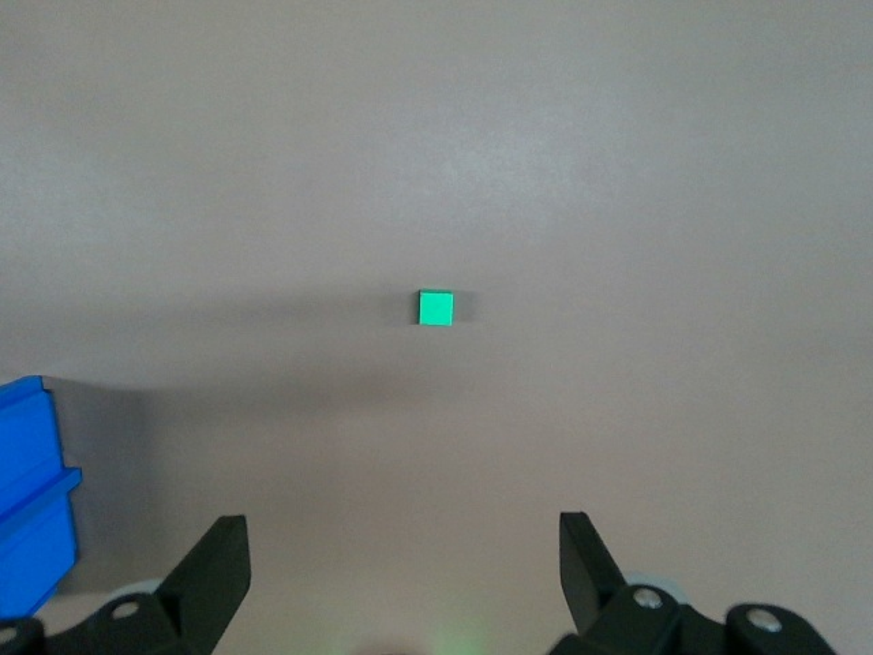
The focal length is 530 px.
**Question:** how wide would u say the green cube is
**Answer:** 1.4 inches

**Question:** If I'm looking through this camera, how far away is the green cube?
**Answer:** 22.4 inches

